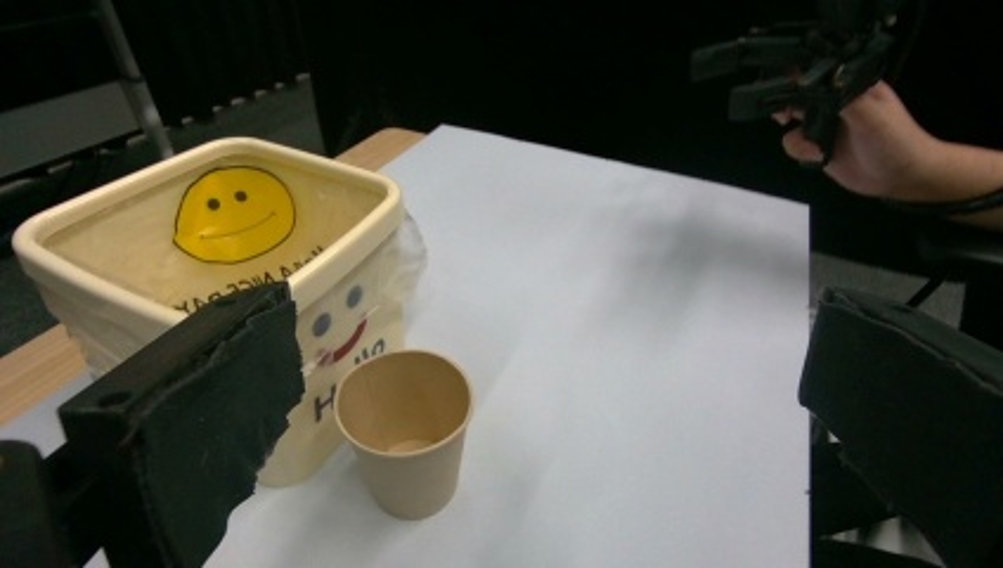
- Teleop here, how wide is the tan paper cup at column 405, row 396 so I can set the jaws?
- The real-world width of the tan paper cup at column 405, row 396 is close to 0.067 m.
